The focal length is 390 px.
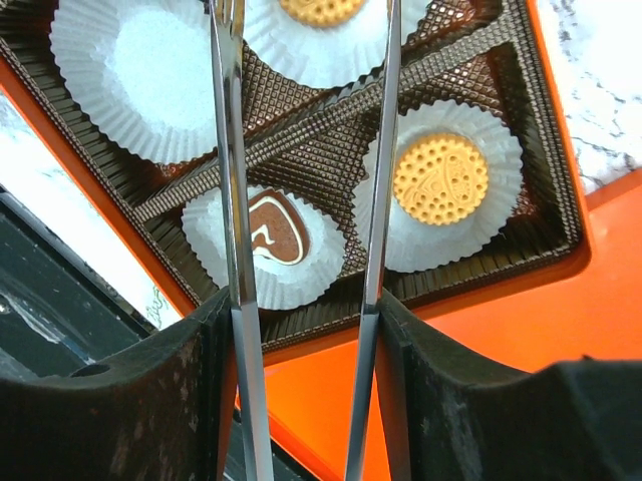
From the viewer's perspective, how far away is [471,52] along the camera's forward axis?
14.5cm

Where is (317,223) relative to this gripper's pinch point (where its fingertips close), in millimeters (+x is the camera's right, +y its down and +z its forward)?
(2, -31, 83)

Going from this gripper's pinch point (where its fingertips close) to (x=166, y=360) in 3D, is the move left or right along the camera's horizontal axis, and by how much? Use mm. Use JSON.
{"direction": "left", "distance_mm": 26}

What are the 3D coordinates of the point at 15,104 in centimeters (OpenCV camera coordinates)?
(-13.5, -6.1, 17.0)

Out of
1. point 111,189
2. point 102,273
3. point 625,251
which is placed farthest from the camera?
point 102,273

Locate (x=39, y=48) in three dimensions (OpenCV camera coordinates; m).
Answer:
(-0.131, -0.090, 0.179)

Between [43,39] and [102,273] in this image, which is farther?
[102,273]

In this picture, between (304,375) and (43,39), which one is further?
(304,375)

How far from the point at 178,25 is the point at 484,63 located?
0.479 ft

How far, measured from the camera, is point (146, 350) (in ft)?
0.289

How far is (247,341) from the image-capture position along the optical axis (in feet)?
0.385

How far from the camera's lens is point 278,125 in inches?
7.10

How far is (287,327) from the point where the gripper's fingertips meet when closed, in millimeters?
95

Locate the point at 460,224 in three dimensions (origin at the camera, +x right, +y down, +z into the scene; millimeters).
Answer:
(75, -10, 214)

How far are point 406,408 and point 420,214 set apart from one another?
14.4 cm

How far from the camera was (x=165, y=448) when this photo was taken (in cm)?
7.1

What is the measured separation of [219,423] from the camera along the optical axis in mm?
105

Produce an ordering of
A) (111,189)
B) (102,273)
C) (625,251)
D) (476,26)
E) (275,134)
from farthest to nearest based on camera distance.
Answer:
1. (102,273)
2. (625,251)
3. (111,189)
4. (275,134)
5. (476,26)

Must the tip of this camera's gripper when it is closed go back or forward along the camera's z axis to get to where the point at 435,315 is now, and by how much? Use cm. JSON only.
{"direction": "forward", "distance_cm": 4.8}

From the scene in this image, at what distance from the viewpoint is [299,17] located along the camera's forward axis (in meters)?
0.174

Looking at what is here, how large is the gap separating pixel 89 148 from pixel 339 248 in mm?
139

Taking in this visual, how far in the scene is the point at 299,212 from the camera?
0.230 meters

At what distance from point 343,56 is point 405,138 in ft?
0.162

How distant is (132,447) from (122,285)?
25.8cm

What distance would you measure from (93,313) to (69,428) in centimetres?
30.1

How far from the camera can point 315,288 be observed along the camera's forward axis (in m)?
0.242

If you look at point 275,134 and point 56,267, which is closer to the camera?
point 275,134
